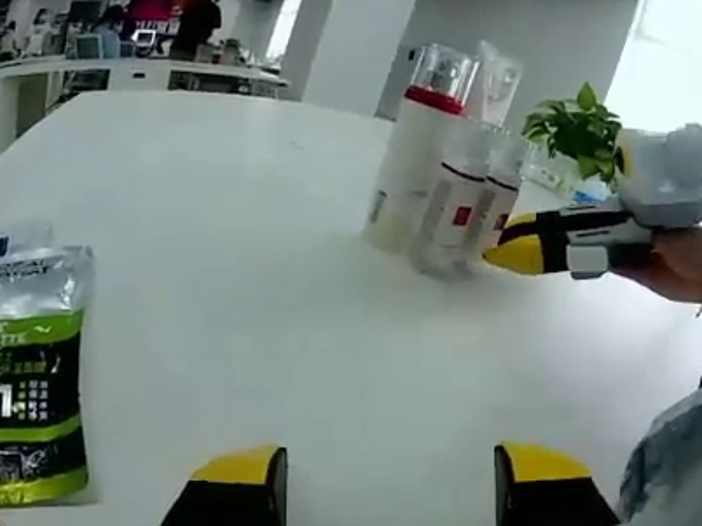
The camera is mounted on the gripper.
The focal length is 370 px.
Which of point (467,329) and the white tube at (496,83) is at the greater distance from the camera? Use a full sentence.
Between point (467,329) and the white tube at (496,83), the one lying at greater depth is the white tube at (496,83).

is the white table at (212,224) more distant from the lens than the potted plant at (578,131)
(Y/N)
N

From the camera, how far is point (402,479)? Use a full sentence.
Point (402,479) has a depth from the camera of 12.0 cm.

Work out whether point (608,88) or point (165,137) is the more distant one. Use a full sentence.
Looking at point (608,88) and point (165,137), the one further back is point (608,88).

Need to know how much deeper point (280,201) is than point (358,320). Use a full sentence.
Subtracting the depth of point (358,320) from that of point (280,201) gives 11.8 cm.

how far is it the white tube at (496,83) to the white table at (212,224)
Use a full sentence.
From the white tube at (496,83) to the white table at (212,224) it is 25.0 cm.

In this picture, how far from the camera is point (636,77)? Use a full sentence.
Point (636,77) sits 155.8 cm from the camera.

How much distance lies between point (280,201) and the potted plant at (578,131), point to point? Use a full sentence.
The straight-line distance between point (280,201) and the potted plant at (578,131) is 99.7 cm.

